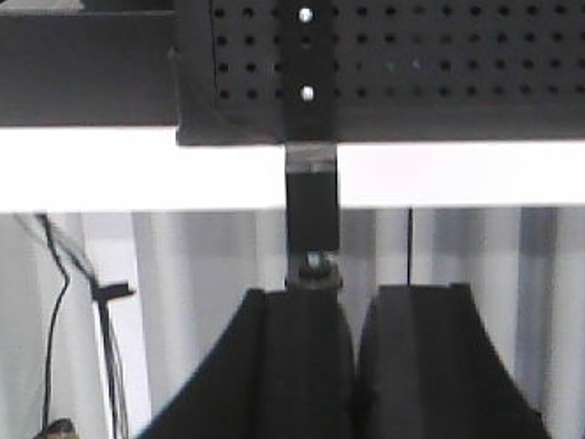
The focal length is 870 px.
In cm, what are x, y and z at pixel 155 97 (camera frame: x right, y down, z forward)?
(-8.4, -7.5, 53.5)

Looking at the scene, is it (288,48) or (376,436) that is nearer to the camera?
(376,436)

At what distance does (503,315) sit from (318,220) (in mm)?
922

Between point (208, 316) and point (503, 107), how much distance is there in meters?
0.982

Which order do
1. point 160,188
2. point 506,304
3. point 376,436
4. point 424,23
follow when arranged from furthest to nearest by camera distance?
point 506,304, point 160,188, point 424,23, point 376,436

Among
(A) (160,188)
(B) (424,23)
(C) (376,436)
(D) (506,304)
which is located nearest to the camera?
(C) (376,436)

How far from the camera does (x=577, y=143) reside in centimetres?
50.3

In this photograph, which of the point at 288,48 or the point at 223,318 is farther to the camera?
the point at 223,318

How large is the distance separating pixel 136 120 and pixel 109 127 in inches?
0.69

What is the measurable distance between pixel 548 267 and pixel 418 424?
4.294 ft

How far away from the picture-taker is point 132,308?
84.5 centimetres

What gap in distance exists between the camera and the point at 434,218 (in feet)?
4.194

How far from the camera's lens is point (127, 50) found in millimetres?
522

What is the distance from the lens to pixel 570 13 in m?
0.467

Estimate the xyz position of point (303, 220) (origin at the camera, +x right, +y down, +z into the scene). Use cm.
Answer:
(0.6, 0.0, 49.4)

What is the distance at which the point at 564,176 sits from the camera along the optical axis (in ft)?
1.613

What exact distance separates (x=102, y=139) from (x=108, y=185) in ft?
0.135

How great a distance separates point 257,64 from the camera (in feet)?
1.602

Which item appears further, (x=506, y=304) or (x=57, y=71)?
(x=506, y=304)

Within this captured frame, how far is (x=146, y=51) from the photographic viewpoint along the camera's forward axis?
521 mm

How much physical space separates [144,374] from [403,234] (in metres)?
0.530

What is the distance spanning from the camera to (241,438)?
3.49 inches

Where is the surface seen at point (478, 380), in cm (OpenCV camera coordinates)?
(2.1, 1.8, 9.9)
